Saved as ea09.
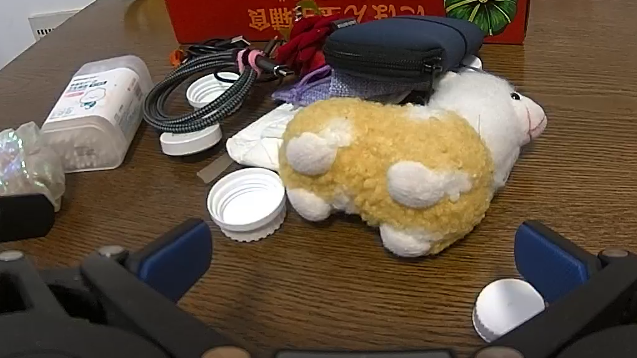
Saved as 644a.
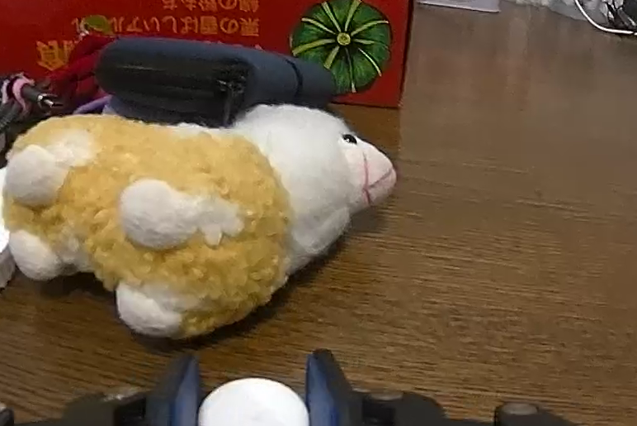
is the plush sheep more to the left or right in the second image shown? left
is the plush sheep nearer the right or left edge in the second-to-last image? right
